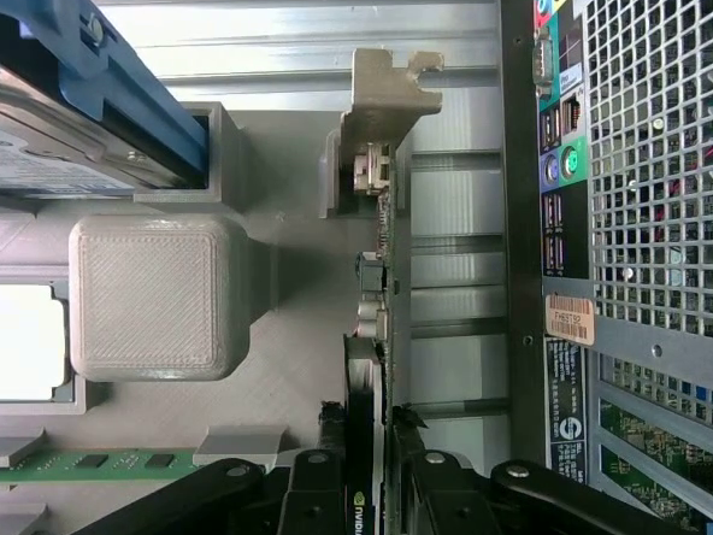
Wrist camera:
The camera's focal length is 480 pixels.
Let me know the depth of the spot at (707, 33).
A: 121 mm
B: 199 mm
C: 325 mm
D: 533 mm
A
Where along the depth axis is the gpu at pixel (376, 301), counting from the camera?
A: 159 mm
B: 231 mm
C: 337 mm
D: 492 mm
A
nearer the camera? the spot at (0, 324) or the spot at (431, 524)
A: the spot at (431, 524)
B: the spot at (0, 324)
A
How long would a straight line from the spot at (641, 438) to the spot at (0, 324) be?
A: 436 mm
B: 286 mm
B
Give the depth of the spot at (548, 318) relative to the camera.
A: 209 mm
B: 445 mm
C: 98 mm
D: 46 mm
A
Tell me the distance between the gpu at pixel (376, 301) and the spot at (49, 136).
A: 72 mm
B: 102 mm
B
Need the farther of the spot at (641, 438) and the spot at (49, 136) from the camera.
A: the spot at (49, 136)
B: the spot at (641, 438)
B
